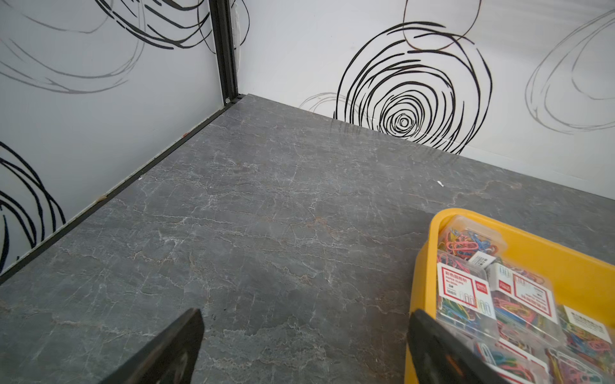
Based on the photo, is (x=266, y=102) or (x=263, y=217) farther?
(x=266, y=102)

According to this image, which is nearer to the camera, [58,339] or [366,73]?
[58,339]

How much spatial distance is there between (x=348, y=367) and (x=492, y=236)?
198mm

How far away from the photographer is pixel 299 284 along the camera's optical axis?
23.8cm

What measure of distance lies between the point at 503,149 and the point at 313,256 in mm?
503

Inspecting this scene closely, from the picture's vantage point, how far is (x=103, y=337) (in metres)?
0.186

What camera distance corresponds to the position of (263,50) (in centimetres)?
50.6

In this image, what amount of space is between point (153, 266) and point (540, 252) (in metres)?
0.416

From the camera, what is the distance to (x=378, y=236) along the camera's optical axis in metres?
0.295

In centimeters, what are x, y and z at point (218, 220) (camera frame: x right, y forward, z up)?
(-11.3, 28.0, -3.2)

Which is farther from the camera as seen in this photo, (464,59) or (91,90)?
(464,59)

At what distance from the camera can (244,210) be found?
0.296m

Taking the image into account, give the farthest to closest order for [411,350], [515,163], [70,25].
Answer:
[515,163] → [70,25] → [411,350]

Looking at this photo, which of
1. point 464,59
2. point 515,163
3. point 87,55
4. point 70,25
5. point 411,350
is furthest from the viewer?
point 515,163

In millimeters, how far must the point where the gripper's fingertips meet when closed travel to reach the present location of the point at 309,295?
146

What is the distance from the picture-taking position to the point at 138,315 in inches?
7.88

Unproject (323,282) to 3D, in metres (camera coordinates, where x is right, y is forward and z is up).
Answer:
(0.021, 0.243, -0.094)

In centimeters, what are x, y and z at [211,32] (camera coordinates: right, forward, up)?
(-20.2, 46.3, 32.7)

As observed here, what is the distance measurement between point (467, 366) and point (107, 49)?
45.8 cm

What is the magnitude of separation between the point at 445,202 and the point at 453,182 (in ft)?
0.211

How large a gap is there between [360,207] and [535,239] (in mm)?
190

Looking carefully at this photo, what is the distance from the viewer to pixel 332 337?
0.685ft

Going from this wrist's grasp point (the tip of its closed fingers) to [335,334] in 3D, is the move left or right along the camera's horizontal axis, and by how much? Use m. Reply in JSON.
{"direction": "right", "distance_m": 0.029}

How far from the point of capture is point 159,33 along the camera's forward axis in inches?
14.01

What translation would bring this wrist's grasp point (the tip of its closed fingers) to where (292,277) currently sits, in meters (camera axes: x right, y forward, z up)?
(-0.015, 0.147, -0.038)

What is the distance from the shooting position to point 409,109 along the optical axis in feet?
1.592

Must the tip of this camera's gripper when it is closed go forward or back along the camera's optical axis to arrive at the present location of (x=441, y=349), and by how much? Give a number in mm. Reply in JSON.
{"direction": "back", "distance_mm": 24}
